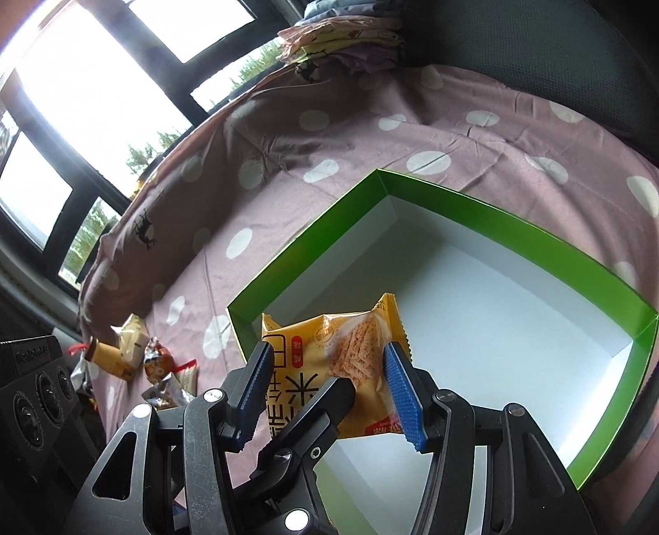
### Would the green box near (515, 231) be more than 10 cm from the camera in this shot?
yep

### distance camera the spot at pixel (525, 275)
approx. 15.2 cm

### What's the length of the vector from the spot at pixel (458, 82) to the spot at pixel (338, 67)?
approx. 29.6 cm

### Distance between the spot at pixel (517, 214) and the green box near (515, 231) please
approx. 11.0 cm

